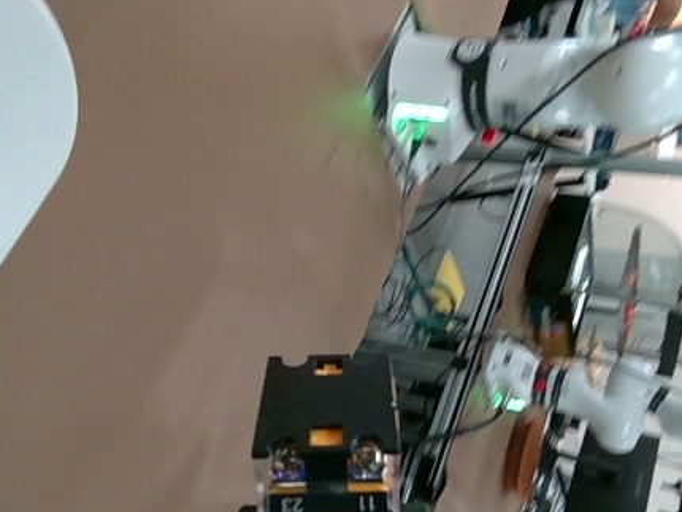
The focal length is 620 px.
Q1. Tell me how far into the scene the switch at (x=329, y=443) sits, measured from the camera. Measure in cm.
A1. 13.2 centimeters or so.

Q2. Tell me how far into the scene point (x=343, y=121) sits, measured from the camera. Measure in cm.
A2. 81.6 centimeters or so.

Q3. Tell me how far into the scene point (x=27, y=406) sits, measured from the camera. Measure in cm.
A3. 47.3 centimeters or so.

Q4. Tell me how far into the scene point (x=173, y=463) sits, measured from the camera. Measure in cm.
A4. 61.8 centimeters or so.

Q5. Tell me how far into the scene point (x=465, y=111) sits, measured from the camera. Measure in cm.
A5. 83.7 centimeters or so.

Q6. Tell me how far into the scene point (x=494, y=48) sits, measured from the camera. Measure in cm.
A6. 80.1 centimeters or so.

